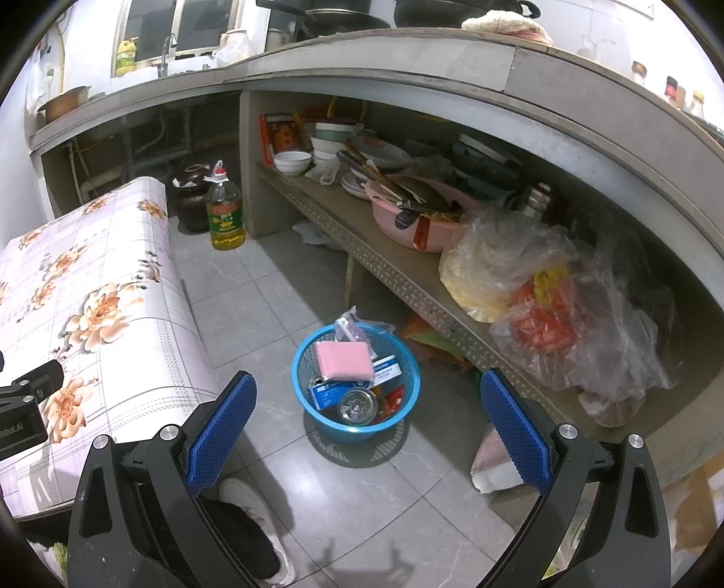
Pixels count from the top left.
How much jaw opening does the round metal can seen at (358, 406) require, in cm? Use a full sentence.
The real-world width of the round metal can seen at (358, 406) is close to 7.0 cm.
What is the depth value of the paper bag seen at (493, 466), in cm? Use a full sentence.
Seen from the camera, the paper bag seen at (493, 466) lies at a depth of 49.4 cm.
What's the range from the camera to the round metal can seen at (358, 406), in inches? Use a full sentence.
From where the picture was taken, the round metal can seen at (358, 406) is about 17.9 in away.
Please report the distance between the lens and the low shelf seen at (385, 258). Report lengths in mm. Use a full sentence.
Seen from the camera, the low shelf seen at (385, 258) lies at a depth of 547 mm.
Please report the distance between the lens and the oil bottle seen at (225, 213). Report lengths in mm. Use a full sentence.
Along the camera's viewing axis, the oil bottle seen at (225, 213) is 955 mm out.
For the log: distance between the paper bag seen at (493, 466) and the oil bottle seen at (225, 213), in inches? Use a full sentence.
The actual distance between the paper bag seen at (493, 466) and the oil bottle seen at (225, 213) is close to 46.8 in.
